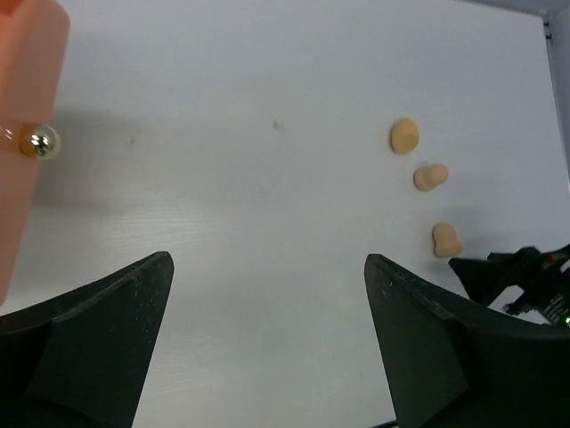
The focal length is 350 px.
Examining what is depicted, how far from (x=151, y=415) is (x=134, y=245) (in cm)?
19.9

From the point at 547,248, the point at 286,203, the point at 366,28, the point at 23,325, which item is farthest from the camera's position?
the point at 547,248

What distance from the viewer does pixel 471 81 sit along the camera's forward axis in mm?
625

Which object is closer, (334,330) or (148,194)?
(148,194)

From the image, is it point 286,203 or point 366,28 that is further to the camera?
point 366,28

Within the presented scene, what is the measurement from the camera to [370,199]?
52.7 cm

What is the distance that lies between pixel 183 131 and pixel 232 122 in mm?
67

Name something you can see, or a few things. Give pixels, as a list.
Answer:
- small gold knob (40, 139)

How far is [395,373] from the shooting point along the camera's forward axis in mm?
112

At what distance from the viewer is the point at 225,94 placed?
467mm

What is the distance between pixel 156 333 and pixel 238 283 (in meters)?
0.32

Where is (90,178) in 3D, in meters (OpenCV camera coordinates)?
(-0.222, -0.047, 0.402)

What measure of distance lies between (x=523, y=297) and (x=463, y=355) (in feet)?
1.39

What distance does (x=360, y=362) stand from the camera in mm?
496

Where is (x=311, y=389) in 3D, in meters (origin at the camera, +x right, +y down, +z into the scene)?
(0.040, 0.229, 0.467)

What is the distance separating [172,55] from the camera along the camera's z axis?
0.45m

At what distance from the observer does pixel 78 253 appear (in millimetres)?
391

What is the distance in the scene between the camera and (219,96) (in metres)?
0.46
